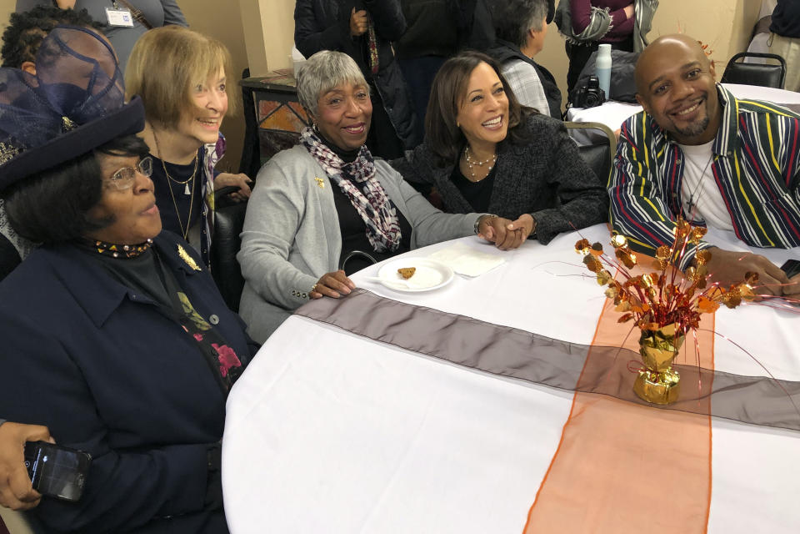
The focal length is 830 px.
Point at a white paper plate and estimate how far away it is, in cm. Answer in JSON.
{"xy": [420, 278], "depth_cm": 216.4}
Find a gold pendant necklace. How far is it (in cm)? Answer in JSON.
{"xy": [179, 183], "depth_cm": 258.4}
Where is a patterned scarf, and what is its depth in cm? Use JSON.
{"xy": [360, 201], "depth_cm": 273.3}
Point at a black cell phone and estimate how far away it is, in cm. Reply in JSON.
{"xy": [57, 470], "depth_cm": 157.2}
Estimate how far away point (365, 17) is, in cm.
335.5
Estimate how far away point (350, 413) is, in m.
1.696
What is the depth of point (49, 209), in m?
1.733
